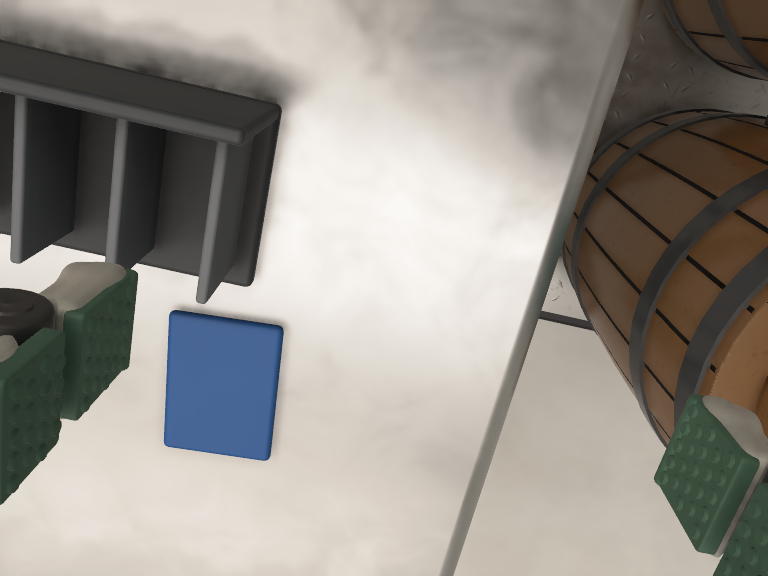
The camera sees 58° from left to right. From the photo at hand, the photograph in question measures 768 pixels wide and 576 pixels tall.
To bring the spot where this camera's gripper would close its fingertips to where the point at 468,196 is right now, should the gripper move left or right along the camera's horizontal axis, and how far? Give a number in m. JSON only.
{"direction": "right", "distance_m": 0.044}

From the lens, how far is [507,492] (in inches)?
58.86

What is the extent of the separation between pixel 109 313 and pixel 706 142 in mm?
816

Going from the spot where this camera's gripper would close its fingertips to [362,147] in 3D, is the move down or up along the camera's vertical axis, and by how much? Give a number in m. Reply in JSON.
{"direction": "up", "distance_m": 0.099}

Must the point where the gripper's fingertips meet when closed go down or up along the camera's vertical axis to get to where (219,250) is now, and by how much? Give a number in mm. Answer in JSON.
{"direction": "up", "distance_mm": 38}

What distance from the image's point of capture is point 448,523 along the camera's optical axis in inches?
19.26

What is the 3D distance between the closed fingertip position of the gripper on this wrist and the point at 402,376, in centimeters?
30.3

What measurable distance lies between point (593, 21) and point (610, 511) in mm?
1347

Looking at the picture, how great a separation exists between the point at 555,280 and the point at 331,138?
821 mm

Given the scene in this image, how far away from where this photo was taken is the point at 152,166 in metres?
0.375

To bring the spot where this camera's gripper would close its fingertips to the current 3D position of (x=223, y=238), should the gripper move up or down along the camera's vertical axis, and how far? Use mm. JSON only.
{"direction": "up", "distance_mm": 45}

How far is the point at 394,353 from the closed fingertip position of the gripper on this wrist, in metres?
0.296

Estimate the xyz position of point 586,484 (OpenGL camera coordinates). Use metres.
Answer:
(0.429, -0.417, -1.481)

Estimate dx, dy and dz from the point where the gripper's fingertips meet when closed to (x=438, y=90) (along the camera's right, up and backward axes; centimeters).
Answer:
(2.5, 12.8, -23.7)

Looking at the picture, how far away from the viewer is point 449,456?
1.540 feet

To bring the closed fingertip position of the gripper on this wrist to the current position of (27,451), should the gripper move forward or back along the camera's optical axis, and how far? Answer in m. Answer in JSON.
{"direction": "back", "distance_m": 0.039}

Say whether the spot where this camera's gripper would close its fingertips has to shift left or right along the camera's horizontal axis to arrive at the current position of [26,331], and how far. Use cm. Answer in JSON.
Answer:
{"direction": "left", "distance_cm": 6.2}

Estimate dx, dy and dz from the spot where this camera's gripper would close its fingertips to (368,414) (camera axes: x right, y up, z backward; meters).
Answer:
(-0.015, -0.064, -0.312)

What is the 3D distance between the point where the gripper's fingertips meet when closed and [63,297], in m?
0.069

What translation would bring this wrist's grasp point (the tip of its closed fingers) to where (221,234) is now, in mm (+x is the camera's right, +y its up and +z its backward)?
(-88, 46, -209)
